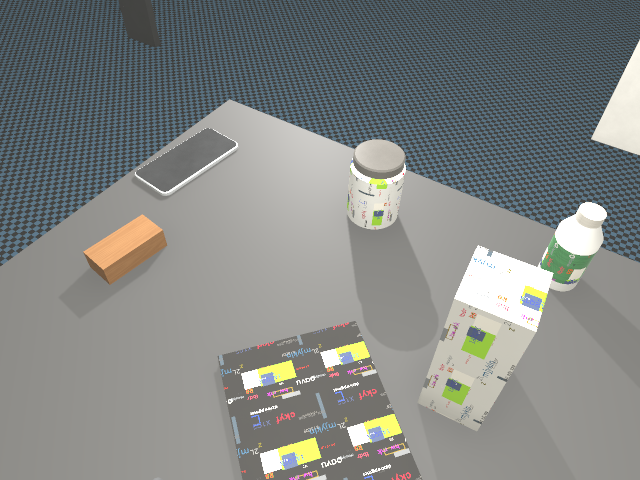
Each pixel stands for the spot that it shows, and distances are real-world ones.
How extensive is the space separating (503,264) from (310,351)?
247 millimetres

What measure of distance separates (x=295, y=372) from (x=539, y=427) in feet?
0.866

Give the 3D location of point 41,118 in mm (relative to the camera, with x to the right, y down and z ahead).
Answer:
(-1139, -497, 2149)

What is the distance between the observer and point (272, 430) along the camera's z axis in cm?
53.4

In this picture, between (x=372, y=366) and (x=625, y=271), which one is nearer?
(x=372, y=366)

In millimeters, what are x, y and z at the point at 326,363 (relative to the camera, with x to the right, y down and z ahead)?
(7, 138, 587)

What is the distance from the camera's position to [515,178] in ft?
6.416

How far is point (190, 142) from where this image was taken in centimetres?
85.2

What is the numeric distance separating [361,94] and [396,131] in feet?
0.977

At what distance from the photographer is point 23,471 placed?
20.13 inches

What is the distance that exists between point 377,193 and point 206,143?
1.062 ft

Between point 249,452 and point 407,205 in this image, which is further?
point 407,205

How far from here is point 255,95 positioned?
229.5 cm

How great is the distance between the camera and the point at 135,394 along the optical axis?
1.861ft

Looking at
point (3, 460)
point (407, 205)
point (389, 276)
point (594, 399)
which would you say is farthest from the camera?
point (407, 205)

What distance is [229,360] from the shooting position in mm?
587

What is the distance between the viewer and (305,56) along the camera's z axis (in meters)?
2.532
